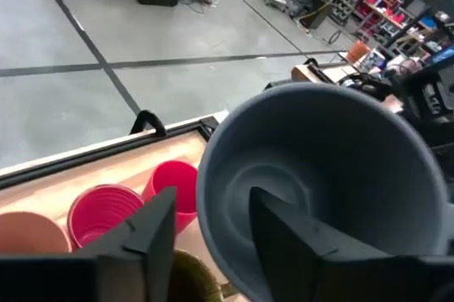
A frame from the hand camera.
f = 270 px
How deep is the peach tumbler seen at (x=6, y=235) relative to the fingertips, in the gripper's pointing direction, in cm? About 10.6 centimetres.
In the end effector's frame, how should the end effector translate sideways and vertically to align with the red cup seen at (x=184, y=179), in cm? It's 2.3 centimetres left and 12.1 centimetres down in the gripper's frame.
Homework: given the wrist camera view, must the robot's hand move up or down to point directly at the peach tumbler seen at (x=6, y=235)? Go down.
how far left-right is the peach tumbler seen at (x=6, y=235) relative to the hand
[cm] 17.8 centimetres left, more or less.
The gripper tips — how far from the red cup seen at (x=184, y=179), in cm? Close to 30.3 centimetres.
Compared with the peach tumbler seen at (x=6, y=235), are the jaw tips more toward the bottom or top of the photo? The jaw tips are nearer the top of the photo than the peach tumbler seen at (x=6, y=235).
